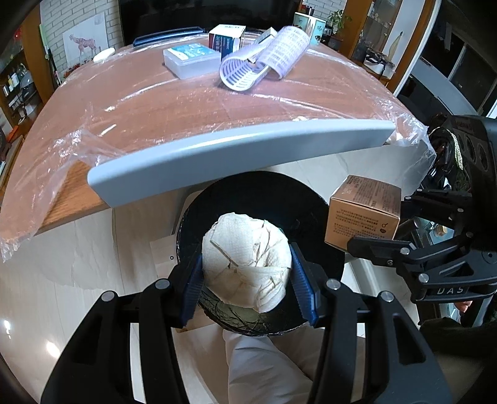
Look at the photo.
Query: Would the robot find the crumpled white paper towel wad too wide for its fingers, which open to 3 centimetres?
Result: yes
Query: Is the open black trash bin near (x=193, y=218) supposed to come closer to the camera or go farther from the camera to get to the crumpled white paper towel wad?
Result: closer
